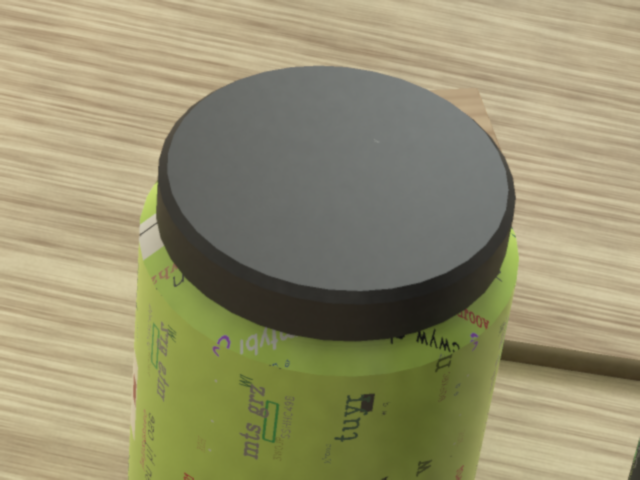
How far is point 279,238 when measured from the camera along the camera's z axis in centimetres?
46.2

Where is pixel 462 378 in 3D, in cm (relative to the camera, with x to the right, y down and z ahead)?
(3.1, 3.1, 48.0)

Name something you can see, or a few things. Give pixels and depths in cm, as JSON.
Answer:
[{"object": "jar", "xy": [321, 284], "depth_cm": 45.2}]

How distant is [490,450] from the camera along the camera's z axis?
0.578 m

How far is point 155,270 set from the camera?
18.82 inches

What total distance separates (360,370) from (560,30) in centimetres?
28.4

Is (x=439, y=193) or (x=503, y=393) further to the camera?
(x=503, y=393)

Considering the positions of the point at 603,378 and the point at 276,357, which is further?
the point at 603,378

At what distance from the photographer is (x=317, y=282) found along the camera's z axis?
453 millimetres

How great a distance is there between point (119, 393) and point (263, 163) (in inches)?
4.89

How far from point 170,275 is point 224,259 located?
0.022 m

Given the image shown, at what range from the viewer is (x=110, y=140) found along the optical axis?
0.657 metres

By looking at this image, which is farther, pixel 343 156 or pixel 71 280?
pixel 71 280

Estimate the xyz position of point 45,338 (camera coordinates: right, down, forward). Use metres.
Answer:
(-0.075, 0.027, 0.594)

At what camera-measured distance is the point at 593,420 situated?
1.934ft

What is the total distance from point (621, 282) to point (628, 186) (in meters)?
0.044

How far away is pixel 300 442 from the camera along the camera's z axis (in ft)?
1.560

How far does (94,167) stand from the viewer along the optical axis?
64.7 cm
